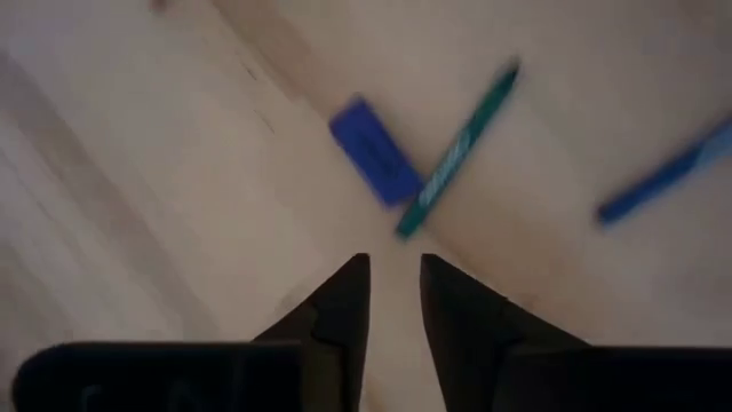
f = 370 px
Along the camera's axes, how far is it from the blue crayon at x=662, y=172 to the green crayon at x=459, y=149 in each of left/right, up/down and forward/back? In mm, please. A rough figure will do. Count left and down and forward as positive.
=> [+76, -12, +18]
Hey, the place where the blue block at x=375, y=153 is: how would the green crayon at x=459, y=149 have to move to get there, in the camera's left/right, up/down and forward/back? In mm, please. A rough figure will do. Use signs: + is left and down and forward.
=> [+36, +1, +8]
